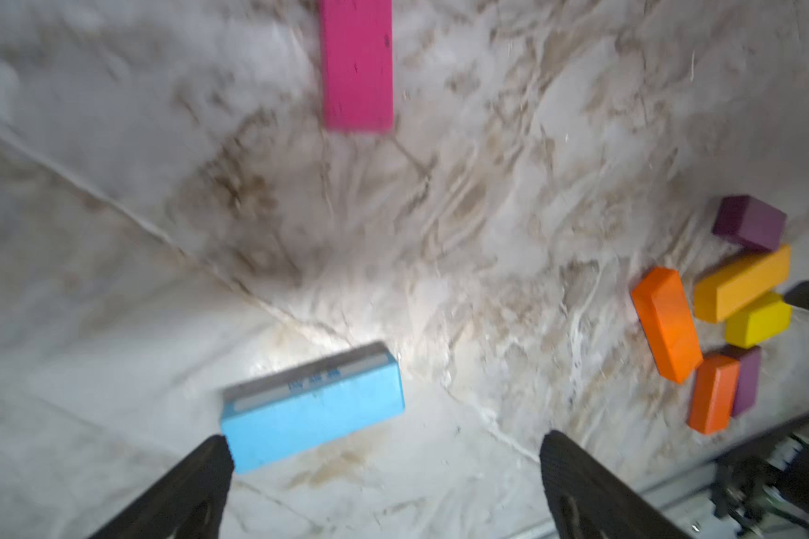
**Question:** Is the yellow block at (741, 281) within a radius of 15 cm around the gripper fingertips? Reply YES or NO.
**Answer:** NO

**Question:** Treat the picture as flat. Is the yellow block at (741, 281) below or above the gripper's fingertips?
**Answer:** The yellow block at (741, 281) appears above the gripper's fingertips in the picture.

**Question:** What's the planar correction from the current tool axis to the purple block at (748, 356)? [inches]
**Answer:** The gripper should go 12 in right and 4 in down.

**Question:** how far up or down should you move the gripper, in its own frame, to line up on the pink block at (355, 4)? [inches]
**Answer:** The up/down move of the end effector in its own frame that lines it up with the pink block at (355, 4) is 5 in up.

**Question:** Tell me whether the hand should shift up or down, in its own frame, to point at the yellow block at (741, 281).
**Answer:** Shift down.

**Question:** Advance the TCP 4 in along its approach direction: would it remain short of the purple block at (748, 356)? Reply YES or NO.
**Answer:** YES

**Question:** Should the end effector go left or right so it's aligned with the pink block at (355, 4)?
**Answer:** For the pink block at (355, 4), it's left.

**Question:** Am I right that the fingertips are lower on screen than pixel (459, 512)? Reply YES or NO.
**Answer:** NO.

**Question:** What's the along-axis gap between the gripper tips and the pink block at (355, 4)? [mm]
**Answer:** 95 mm from the fingertips.

